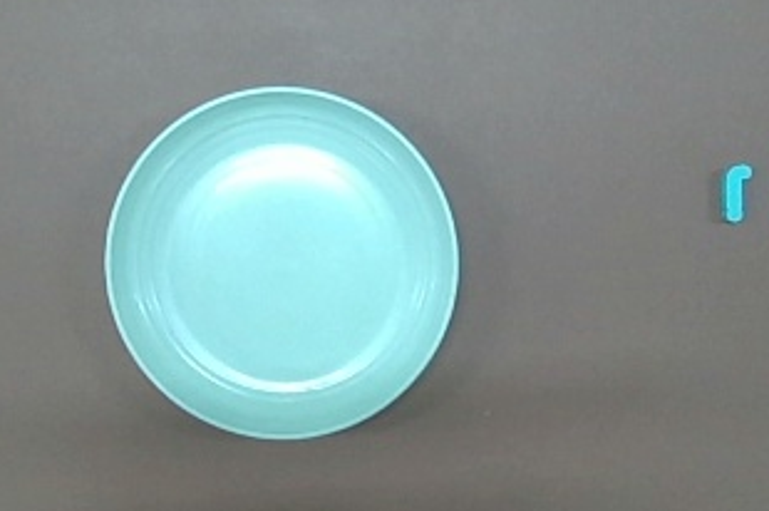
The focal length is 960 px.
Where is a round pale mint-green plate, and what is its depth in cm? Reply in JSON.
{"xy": [281, 234], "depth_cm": 55.3}
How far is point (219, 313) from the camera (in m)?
0.556
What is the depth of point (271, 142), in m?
0.547
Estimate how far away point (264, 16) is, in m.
0.546
